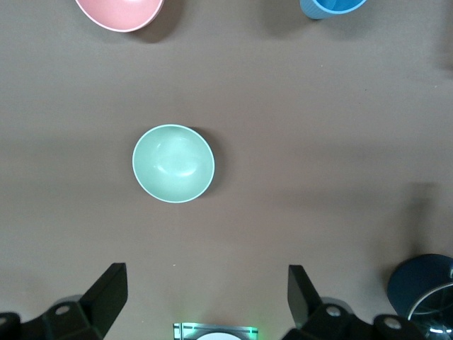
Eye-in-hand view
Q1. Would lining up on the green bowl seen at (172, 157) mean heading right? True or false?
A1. False.

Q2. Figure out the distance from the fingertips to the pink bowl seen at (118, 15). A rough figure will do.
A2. 42 centimetres.

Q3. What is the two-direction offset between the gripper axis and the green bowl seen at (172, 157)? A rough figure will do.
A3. Left: 9 centimetres, up: 4 centimetres.

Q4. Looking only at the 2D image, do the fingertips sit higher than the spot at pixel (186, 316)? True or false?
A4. True.

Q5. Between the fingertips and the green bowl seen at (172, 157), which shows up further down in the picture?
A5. The fingertips.

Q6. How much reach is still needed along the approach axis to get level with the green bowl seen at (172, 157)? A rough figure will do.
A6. 35 centimetres.

